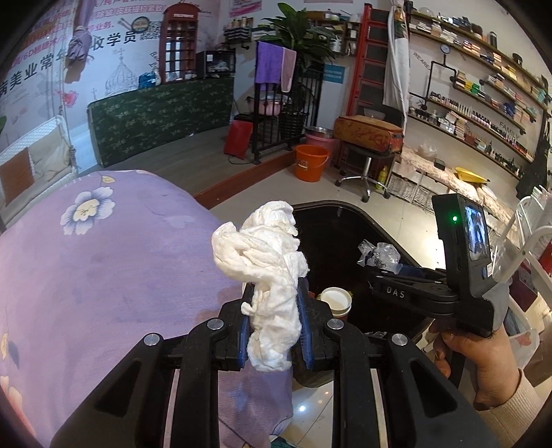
Query: From the viewpoint of this shot, is the spot at pixel (x=388, y=93) under 2 ft away?
Result: no
Query: If I'm looking through this camera, how far away is the spot at pixel (x=181, y=117), in feet?
Result: 7.0 ft
Query: How big is the depth gap between the spot at pixel (x=331, y=52) and the spot at pixel (x=161, y=295), in feet?
Result: 4.3 ft
Query: How far does the spot at pixel (x=346, y=361) lie from the point of view of this shot, in feet?
Result: 0.2 ft
Query: Please compute the straight-line distance between the spot at pixel (x=346, y=361) and the spot at pixel (x=181, y=117). [feet]
Result: 9.2 ft
Query: Need depth of the spot at pixel (x=324, y=178) from the camera. [feet]
Result: 6.3 ft
Query: If I'm looking through this camera, how far away is the spot at pixel (x=287, y=115), in feet?
Result: 6.2 ft
